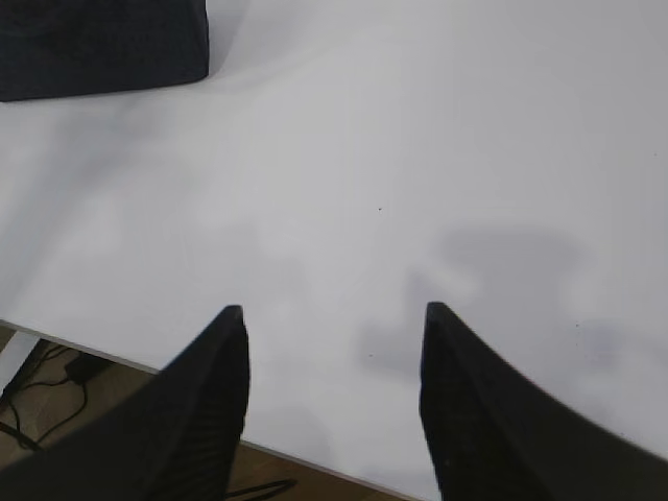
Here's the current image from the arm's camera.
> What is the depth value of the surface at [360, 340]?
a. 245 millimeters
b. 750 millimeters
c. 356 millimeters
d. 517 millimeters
c.
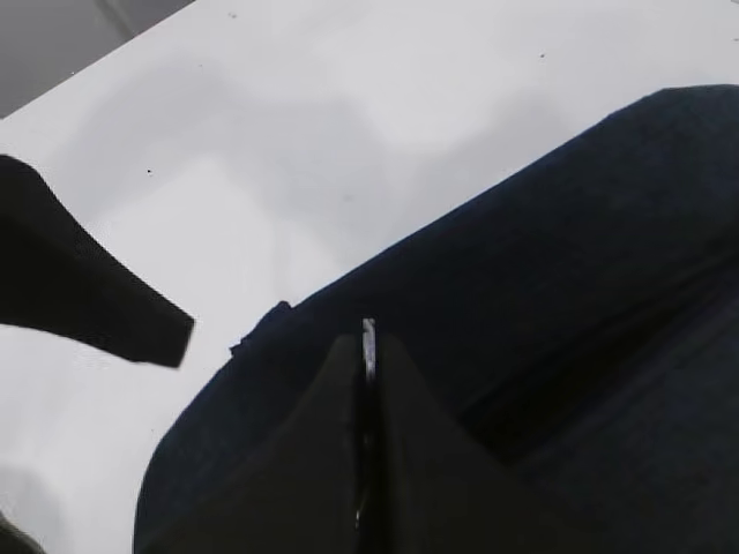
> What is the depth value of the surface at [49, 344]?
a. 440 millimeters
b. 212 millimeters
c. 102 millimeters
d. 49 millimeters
a.
